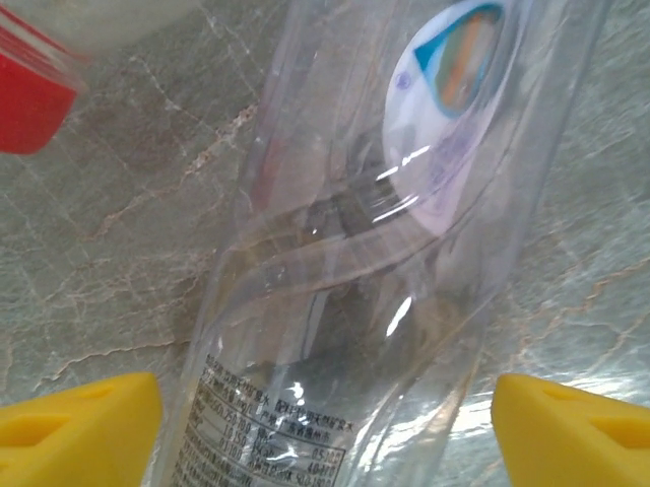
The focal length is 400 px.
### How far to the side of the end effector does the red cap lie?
About 5.3 centimetres left.

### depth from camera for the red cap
That's 7.3 centimetres.

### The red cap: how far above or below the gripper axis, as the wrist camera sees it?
A correction of 6.5 centimetres up.

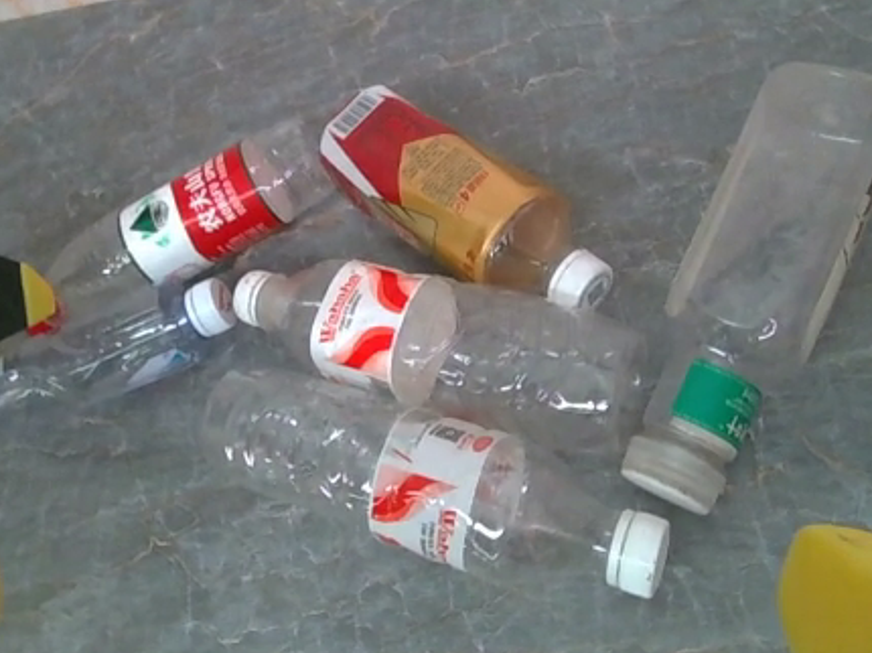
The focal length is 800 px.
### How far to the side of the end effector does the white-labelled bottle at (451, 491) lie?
About 2.7 centimetres right.

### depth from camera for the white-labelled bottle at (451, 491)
That's 33.2 centimetres.

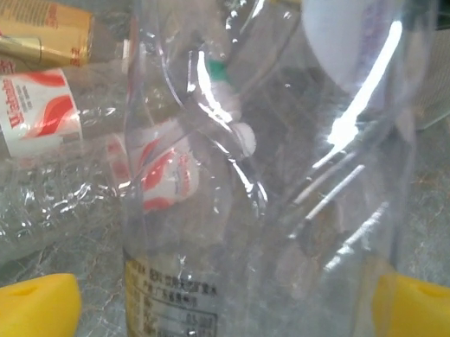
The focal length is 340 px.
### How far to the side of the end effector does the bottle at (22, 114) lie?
About 13.5 centimetres left.

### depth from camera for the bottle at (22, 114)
That's 22.4 centimetres.

